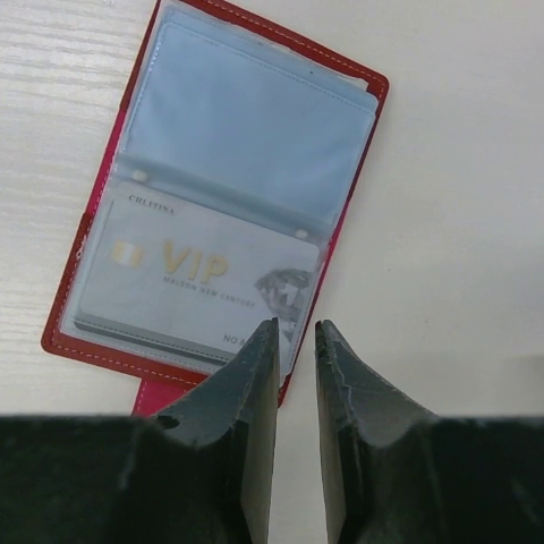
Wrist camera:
### How far forward until the jaws are level with the wallet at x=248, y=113? A rough figure will do. Spell it out.
ten centimetres

### How far is the credit card beyond where the jaws currently end, along the gripper axis? A rough figure will do. Spell it out.
five centimetres

### Horizontal alignment with the credit card requires moving which way, left or right?
left

### To grab the wallet, do I steer left or right?
left

